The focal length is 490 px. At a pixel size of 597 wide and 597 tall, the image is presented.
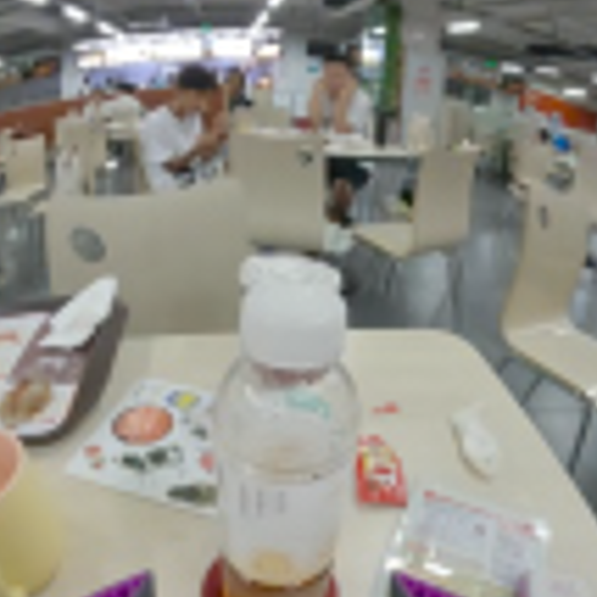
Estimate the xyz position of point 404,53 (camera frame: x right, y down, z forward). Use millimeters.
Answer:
(1544, -3671, 6359)

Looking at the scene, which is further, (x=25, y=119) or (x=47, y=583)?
(x=25, y=119)

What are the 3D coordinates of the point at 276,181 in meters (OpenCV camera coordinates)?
(-0.077, -0.438, 1.773)

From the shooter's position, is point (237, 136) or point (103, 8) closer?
point (237, 136)

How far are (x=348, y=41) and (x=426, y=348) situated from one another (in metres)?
7.97

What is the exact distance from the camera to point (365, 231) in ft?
6.96

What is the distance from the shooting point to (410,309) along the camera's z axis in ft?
8.45

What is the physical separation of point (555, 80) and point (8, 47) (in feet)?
29.14

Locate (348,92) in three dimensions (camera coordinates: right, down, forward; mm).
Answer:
(303, -1247, 2717)

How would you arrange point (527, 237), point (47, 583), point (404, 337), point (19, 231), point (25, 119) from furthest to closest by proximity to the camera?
point (25, 119) → point (19, 231) → point (527, 237) → point (404, 337) → point (47, 583)

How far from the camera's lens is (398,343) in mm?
590

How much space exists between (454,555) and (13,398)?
1.443ft

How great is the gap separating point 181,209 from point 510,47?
818.0cm

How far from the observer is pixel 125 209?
77.8 centimetres

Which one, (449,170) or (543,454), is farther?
(449,170)

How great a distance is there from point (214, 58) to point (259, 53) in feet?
2.28

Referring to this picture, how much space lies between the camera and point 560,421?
5.740 ft

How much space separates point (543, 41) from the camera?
256.31 inches

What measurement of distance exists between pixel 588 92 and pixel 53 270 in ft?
29.25

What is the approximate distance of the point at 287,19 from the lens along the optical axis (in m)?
6.96

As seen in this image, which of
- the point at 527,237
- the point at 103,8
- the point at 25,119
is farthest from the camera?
the point at 103,8

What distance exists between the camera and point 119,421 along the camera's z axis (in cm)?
42.5

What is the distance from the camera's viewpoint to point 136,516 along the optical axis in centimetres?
32.5
